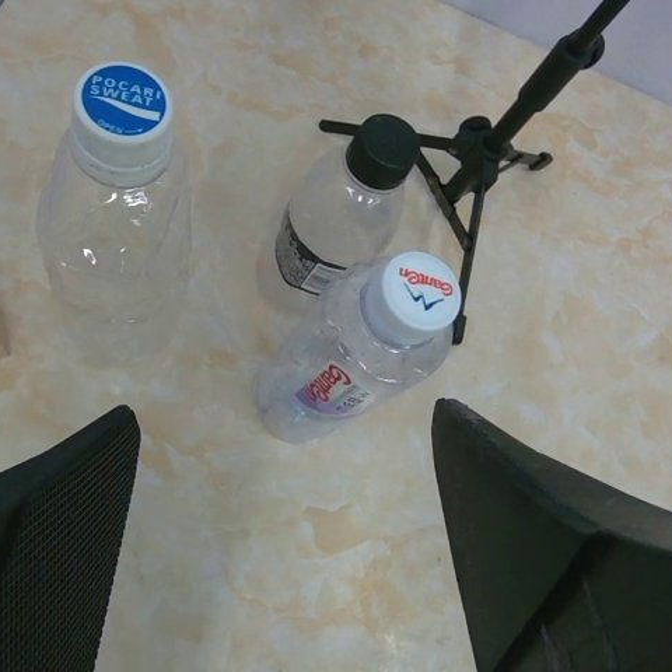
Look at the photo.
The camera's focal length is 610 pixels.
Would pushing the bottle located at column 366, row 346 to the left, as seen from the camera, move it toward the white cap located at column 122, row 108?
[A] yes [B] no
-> [A] yes
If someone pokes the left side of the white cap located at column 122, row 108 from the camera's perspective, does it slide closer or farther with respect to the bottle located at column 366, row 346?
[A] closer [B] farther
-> [A] closer
